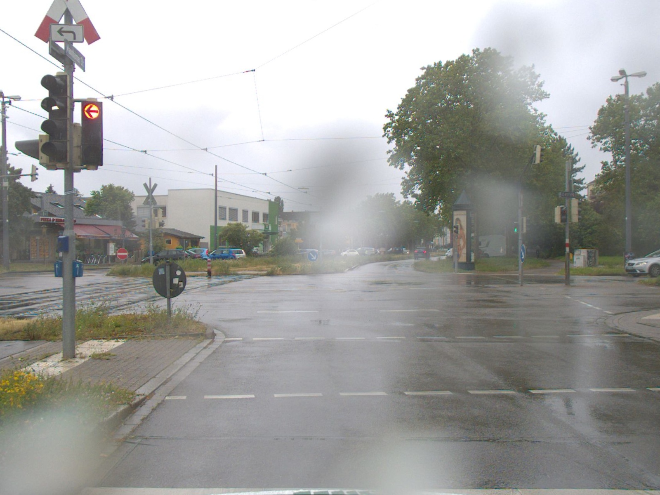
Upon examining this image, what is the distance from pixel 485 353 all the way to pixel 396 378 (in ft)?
8.03

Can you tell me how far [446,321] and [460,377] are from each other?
19.5 feet

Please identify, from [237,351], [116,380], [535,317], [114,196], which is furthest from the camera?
[114,196]

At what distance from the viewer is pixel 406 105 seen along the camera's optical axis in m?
51.6

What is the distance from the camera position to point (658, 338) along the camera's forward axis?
37.2 ft

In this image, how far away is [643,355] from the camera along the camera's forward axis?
959 cm

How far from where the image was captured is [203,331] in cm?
1085

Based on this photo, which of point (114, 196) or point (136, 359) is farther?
point (114, 196)

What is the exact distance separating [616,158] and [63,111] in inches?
1580

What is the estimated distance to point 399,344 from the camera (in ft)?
33.8

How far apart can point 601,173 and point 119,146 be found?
139ft

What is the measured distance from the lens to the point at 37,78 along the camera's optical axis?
8.44 meters

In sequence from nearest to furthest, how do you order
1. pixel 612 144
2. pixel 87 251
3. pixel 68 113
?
1. pixel 68 113
2. pixel 612 144
3. pixel 87 251

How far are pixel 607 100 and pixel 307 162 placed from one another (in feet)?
66.4

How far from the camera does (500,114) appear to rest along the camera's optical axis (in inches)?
2143

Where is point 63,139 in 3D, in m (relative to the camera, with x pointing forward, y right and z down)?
(8.37, -3.39, -1.31)

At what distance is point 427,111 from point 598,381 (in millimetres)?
43801

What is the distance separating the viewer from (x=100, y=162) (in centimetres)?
864

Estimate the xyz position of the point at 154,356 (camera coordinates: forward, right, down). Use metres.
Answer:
(8.85, -2.35, 1.39)

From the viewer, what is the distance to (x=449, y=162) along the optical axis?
50.1m

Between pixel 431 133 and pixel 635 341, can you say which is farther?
pixel 431 133

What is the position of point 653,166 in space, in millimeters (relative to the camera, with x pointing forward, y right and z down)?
(40802, 19516, -4647)

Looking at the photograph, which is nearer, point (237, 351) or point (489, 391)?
point (489, 391)
